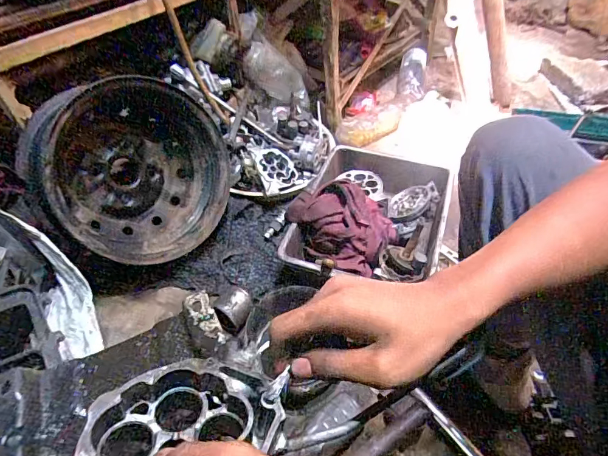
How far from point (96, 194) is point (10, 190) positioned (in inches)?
7.20

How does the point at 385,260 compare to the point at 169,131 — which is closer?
the point at 385,260

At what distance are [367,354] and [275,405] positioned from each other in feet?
0.227

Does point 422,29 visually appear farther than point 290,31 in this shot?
Yes

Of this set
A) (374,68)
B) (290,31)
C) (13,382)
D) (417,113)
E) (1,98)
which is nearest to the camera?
(13,382)

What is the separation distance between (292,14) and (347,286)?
3.161ft

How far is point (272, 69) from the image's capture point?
3.599ft

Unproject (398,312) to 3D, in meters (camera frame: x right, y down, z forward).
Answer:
(0.062, 0.055, 0.254)

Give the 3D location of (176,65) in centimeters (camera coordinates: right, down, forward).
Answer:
(-29.5, -38.0, 96.4)

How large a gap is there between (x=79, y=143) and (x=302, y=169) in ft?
1.552

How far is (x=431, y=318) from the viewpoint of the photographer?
0.260m

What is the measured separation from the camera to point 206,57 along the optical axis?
1.035 metres

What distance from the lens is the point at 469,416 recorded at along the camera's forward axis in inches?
25.93

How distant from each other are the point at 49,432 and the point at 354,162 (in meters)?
0.759

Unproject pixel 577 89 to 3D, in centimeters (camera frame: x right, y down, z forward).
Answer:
(89.6, -45.6, 122.5)

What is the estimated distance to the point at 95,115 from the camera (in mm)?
832

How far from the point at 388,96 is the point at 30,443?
1.310m

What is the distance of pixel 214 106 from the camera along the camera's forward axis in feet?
3.163

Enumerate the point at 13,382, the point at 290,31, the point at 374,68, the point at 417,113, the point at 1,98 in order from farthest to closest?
the point at 417,113, the point at 374,68, the point at 290,31, the point at 1,98, the point at 13,382

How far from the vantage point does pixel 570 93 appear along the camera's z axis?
48.71 inches

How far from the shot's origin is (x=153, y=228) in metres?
0.925

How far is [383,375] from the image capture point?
0.804ft

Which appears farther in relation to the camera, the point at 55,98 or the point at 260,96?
the point at 260,96
